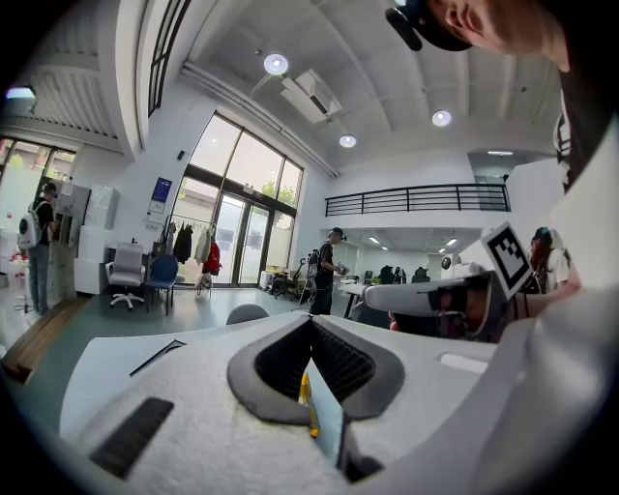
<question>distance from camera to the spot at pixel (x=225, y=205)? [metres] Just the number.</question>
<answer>3.35</answer>
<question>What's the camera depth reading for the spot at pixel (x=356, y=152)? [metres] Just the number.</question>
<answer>5.39</answer>
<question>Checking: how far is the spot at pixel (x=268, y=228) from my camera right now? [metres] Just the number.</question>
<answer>4.35</answer>
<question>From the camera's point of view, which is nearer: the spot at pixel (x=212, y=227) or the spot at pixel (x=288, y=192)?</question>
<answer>spot at pixel (x=212, y=227)</answer>
